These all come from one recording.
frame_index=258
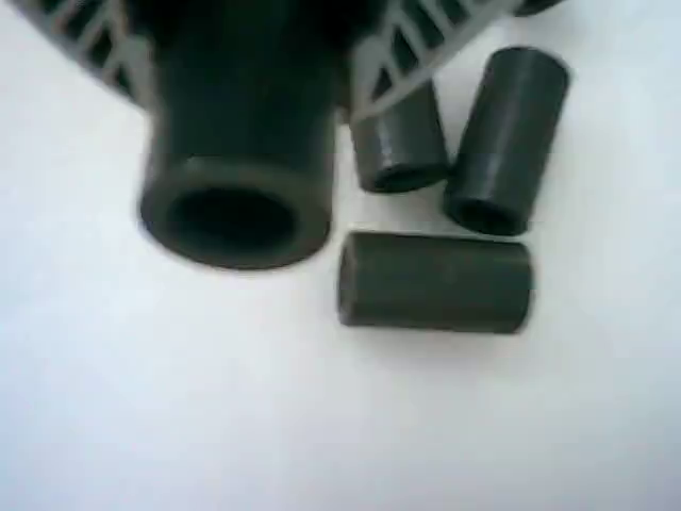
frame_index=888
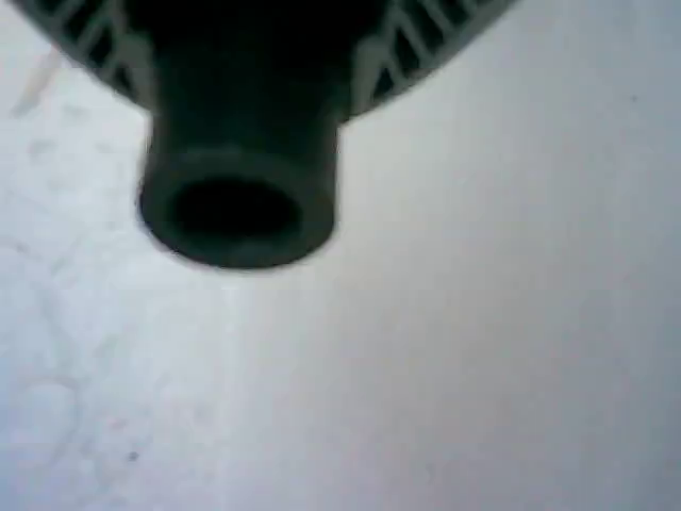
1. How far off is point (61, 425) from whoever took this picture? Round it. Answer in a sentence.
The z-distance from the camera to point (61, 425) is 0.25m.
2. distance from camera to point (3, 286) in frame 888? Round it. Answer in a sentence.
The distance from the camera to point (3, 286) in frame 888 comes out to 0.25m.
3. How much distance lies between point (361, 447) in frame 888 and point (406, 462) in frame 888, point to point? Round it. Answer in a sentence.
As the crow flies, point (361, 447) in frame 888 to point (406, 462) in frame 888 is 0.02m.
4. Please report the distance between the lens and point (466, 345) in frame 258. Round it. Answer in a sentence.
The distance between the lens and point (466, 345) in frame 258 is 0.23m.
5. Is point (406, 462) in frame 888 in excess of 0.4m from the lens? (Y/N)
N
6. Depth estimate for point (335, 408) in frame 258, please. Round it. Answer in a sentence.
By my estimate, point (335, 408) in frame 258 is 0.24m from the camera.
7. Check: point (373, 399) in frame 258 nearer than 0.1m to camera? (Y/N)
N
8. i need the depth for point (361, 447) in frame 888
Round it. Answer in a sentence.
Measured from the camera, point (361, 447) in frame 888 is 0.24m away.
